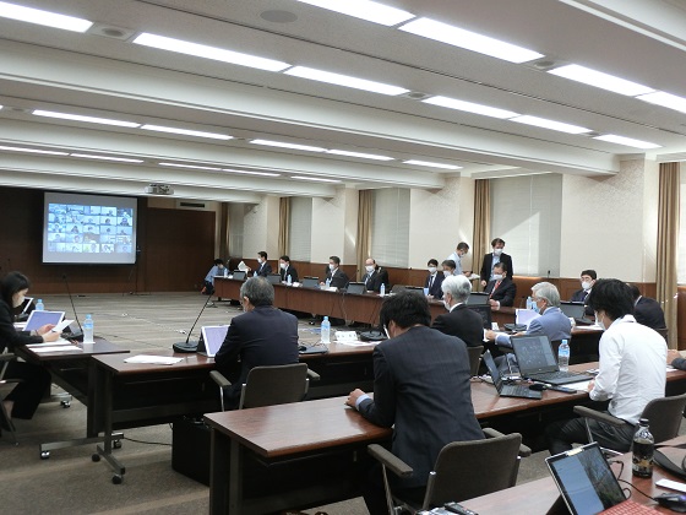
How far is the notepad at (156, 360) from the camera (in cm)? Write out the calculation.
Opposite edges: (125, 358), (180, 361)
Physical size ≈ 34.0 cm
Size in the image = √((180 - 125)² + (361 - 358)²) = 55 px
Focal length ≈ 670 px
Distance = focal length · physical size / size in the image = 670 · 34.0 / 55 = 414.2 cm
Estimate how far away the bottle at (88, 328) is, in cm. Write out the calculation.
Opposite edges: (88, 313), (88, 344)
Physical size ≈ 21.6 cm
Size in the image = 344 - 313 = 31 px
Distance = focal length · physical size / size in the image = 670 · 21.6 / 31 = 466.8 cm
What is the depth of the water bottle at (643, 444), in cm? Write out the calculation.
Opposite edges: (643, 418), (643, 478)
Physical size ≈ 21.0 cm
Size in the image = 478 - 418 = 60 px
Distance = focal length · physical size / size in the image = 670 · 21.0 / 60 = 234.5 cm
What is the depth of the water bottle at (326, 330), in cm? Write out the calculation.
Opposite edges: (325, 316), (325, 344)
Physical size ≈ 21.7 cm
Size in the image = 344 - 316 = 28 px
Distance = focal length · physical size / size in the image = 670 · 21.7 / 28 = 519.2 cm
